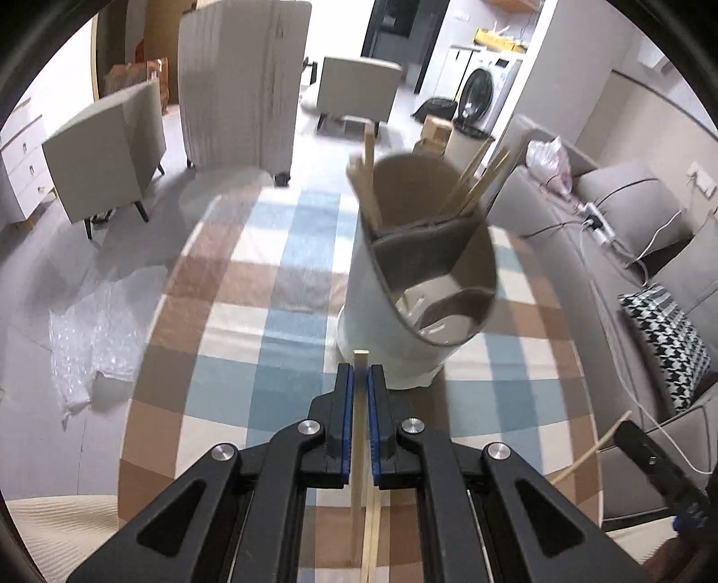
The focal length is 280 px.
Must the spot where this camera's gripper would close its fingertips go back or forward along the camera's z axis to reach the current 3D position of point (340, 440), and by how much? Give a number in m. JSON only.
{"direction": "back", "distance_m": 0.059}

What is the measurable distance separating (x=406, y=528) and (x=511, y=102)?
1.809 metres

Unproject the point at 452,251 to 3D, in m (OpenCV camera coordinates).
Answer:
(0.083, -0.048, 0.231)

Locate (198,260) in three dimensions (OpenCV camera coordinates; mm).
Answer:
(-203, -59, 306)

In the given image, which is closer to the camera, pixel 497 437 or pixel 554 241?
pixel 497 437

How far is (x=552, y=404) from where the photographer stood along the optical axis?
292mm

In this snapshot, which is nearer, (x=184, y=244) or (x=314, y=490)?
(x=314, y=490)

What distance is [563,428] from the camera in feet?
0.895

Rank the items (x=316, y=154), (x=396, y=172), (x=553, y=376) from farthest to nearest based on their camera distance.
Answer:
(x=316, y=154) > (x=553, y=376) > (x=396, y=172)

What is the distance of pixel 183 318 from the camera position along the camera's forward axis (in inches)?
10.28

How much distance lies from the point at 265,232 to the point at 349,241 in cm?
11.7

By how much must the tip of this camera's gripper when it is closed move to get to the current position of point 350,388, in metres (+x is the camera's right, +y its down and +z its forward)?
(-0.003, -0.005, -0.031)

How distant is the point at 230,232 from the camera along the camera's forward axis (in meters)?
0.343

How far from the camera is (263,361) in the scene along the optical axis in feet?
0.846

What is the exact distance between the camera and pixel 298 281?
32.1cm

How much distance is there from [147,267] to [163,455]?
69.1 cm

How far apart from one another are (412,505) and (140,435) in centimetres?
26.6

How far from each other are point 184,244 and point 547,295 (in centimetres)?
95.6

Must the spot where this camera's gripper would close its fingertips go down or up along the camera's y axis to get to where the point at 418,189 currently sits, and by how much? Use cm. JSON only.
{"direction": "up", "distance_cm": 12.6}

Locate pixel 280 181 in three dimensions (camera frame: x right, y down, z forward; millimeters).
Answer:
(-305, -488, 973)

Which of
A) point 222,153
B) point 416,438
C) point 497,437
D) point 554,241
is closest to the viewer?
point 416,438

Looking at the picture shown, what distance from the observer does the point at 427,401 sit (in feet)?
0.882

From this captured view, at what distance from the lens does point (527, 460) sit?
0.243m

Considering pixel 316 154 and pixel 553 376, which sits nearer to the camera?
pixel 553 376

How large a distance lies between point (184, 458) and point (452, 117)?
2.406 meters

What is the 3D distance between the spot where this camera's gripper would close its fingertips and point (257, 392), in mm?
151

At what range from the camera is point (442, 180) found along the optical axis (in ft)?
0.674
